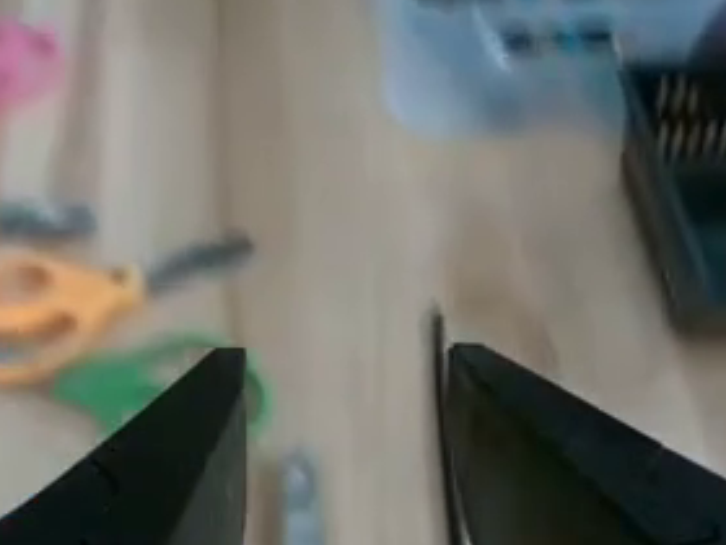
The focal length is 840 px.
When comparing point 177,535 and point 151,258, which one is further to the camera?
point 151,258

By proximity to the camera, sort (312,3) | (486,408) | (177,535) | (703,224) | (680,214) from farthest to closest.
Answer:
(312,3) → (703,224) → (680,214) → (486,408) → (177,535)

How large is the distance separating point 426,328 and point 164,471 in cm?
26.5

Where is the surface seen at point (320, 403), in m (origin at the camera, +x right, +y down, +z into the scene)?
(-0.016, 0.048, 0.314)

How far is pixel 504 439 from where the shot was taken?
0.09 m

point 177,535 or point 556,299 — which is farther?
point 556,299

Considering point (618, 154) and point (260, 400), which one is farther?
point (618, 154)

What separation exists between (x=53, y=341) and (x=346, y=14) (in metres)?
0.22

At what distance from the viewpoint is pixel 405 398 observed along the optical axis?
317mm

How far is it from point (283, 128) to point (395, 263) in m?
0.09

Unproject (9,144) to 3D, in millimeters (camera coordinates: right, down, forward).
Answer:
(-161, -58, 369)

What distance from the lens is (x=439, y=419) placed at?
1.031 ft

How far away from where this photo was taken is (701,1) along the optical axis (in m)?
0.34

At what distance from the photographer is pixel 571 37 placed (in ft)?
1.10

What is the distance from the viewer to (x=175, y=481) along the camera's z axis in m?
0.07

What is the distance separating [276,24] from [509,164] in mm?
139

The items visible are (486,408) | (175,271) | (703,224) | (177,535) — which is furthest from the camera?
(703,224)

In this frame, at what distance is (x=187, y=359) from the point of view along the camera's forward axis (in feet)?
1.04

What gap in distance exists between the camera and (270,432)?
1.007 ft

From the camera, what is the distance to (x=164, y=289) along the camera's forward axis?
1.096 ft

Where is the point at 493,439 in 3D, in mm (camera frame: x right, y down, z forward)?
(14, 19, 97)

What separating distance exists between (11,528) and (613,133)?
14.41 inches
